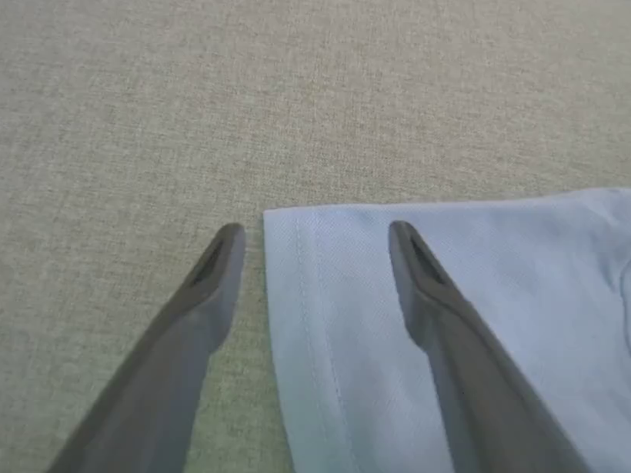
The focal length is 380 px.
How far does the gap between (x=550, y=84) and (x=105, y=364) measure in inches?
9.01

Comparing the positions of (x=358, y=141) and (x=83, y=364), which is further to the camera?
(x=358, y=141)

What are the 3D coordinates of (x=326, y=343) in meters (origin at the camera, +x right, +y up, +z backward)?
(0.004, -0.036, -0.129)

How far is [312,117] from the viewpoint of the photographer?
0.159 meters

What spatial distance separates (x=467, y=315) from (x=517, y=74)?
16.1cm

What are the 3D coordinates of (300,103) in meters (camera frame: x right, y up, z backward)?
(-0.006, 0.058, -0.161)

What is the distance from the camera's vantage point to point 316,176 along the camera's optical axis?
0.490 ft

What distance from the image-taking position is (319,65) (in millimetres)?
170

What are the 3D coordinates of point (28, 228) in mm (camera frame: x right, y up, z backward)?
(-104, 3, -131)

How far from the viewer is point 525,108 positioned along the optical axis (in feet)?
0.577

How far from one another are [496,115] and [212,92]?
12.9cm

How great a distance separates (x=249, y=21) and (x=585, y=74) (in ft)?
0.577

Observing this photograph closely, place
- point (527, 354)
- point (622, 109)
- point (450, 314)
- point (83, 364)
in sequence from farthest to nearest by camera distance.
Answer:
1. point (622, 109)
2. point (527, 354)
3. point (83, 364)
4. point (450, 314)

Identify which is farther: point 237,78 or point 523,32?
point 523,32

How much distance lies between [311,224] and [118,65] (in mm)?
112

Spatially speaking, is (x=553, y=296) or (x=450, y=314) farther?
(x=553, y=296)

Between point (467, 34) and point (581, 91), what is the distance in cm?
6.4

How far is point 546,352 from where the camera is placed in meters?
0.144

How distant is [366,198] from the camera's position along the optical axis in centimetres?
14.9

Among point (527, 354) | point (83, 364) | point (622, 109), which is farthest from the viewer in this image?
point (622, 109)

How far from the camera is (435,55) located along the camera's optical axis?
182mm

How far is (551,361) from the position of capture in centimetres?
14.4

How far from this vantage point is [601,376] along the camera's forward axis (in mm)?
144
